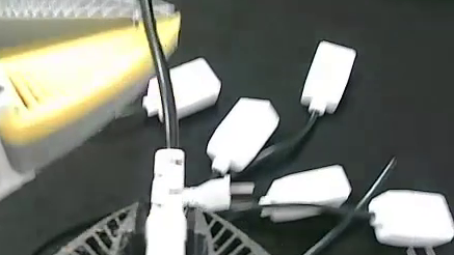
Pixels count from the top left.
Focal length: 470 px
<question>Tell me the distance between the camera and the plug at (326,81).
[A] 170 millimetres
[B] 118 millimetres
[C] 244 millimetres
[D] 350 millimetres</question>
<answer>D</answer>
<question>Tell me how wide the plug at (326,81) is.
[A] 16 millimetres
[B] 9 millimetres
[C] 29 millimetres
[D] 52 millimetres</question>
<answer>C</answer>
